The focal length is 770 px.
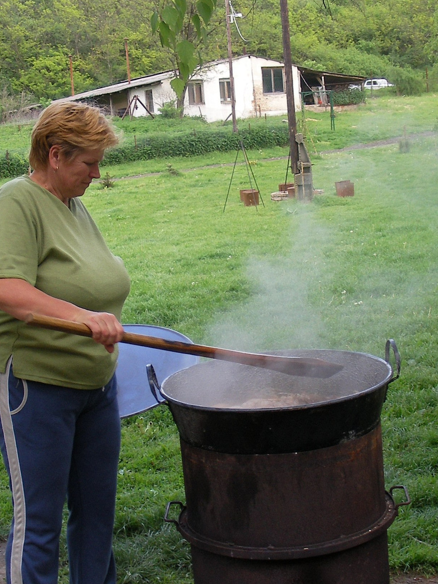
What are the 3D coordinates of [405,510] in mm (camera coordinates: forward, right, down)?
(3645, 886, 1038)

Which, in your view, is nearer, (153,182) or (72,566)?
(72,566)

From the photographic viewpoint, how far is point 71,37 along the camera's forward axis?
2116 inches

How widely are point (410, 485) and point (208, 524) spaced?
5.62 feet

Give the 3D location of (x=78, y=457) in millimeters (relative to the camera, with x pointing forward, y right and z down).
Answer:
(2710, -499, 587)

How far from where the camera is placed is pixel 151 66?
163 feet

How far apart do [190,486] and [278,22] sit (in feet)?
58.3

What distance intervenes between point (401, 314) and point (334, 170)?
13.5 m

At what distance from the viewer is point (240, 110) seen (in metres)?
39.7

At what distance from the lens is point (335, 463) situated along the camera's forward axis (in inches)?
92.0

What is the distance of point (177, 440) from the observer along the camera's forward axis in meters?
4.55

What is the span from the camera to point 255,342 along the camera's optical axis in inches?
231

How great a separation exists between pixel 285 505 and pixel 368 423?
37 cm

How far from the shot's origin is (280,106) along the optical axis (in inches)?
1596

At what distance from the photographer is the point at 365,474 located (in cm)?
243

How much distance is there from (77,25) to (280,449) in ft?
181

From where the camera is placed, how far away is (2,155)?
27.9 meters

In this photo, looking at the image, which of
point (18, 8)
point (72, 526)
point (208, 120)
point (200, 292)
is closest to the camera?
point (72, 526)

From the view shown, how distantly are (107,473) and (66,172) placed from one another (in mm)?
1078

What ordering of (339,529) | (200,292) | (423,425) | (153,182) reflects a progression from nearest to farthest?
(339,529) < (423,425) < (200,292) < (153,182)

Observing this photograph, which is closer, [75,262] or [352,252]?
[75,262]

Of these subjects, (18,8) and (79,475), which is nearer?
(79,475)

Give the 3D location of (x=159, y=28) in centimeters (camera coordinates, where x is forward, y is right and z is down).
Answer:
(246, -19, -83)
